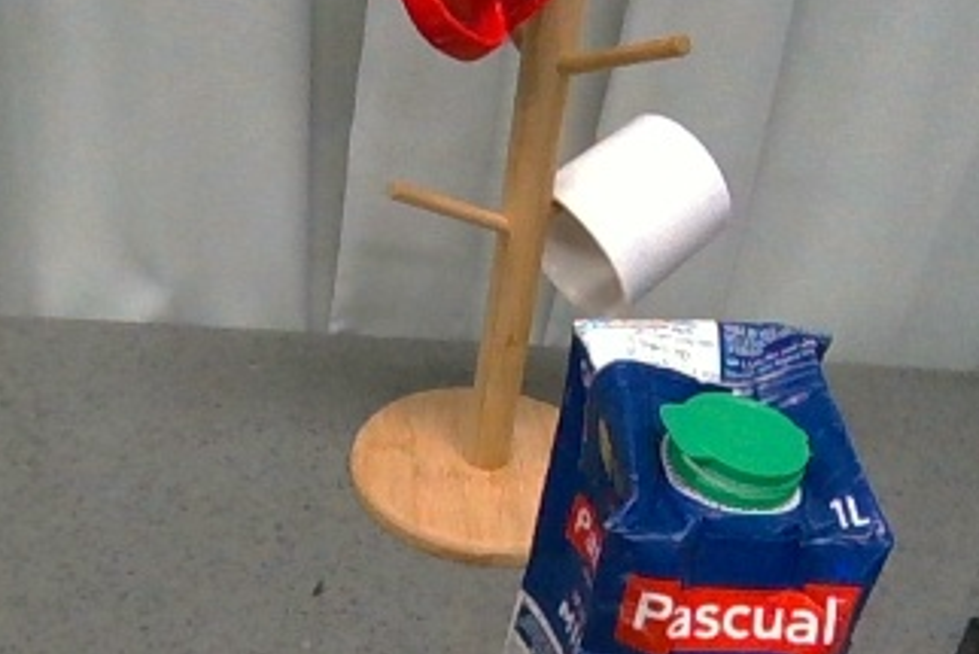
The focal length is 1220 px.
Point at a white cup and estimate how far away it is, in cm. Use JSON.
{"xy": [639, 199], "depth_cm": 50.9}
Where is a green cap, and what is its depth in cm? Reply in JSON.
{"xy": [740, 457], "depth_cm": 27.2}
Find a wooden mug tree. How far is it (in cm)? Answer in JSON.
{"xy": [451, 460], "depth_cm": 58.7}
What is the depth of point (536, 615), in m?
0.34
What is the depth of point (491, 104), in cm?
61.7
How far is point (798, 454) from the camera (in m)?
0.27
